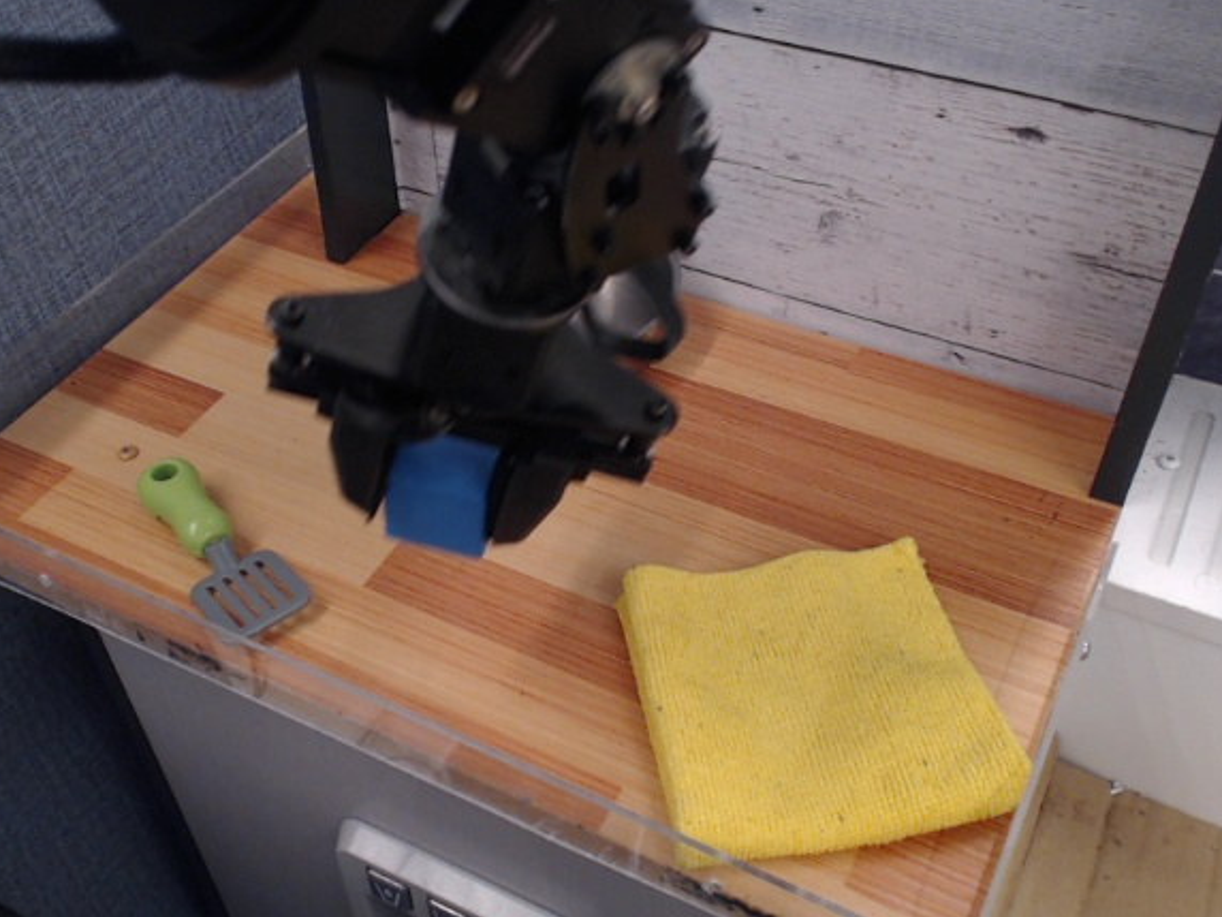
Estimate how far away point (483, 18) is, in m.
0.193
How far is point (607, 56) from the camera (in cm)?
20.7
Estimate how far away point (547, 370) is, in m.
0.323
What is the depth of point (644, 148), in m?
0.233
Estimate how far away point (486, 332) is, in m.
0.290
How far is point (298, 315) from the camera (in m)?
0.314
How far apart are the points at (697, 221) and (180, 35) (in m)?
0.134
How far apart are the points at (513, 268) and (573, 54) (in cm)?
6.5
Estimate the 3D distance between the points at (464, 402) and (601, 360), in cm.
3.8
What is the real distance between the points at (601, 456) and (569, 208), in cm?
11.2
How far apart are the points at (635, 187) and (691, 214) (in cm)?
2.2
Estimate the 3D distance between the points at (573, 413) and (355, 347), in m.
0.055
